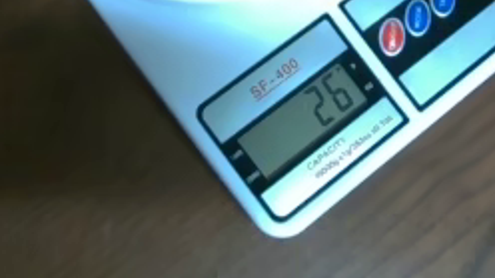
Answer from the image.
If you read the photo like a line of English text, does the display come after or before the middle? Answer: after
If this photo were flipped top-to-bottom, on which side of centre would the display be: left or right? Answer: right
